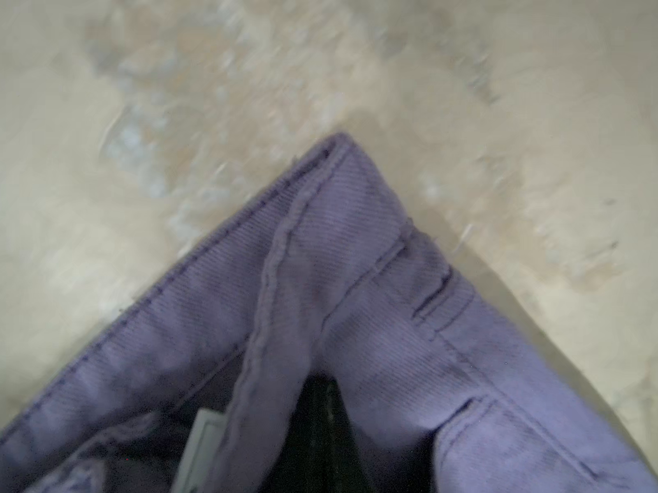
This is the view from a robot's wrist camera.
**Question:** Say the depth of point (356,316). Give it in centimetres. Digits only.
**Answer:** 8.8

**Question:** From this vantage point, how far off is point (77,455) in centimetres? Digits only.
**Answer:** 7.5

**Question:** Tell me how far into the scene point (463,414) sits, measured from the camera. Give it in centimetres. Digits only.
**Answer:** 9.6

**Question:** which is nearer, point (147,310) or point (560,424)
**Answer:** point (147,310)

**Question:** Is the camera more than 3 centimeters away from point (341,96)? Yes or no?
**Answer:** yes

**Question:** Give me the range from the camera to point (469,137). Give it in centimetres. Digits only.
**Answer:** 8.5

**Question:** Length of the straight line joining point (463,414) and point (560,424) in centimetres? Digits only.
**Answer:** 4.0

